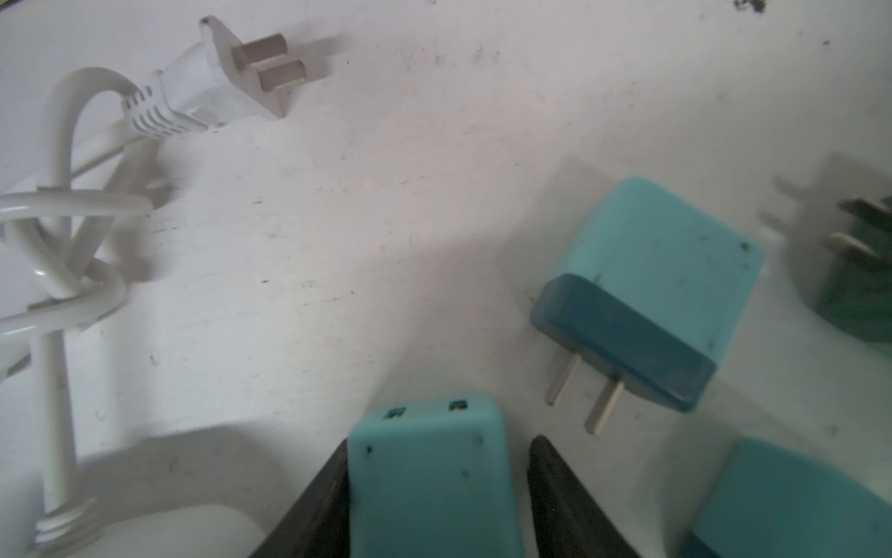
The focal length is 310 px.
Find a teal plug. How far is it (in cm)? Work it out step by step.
Pixel: (429, 479)
Endpoints: (348, 480), (511, 476)
Apparent size = sqrt((511 - 348)^2 + (480 - 476)^2) = 163 px
Real size ≈ 3.9 cm
Depth = focal length * real size / apparent size = 310 * 3.9 / 163 = 7.4 cm
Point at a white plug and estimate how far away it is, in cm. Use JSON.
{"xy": [241, 72], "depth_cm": 9.5}
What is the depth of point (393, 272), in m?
0.106
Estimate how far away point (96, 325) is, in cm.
10.8
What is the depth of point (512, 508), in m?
0.073
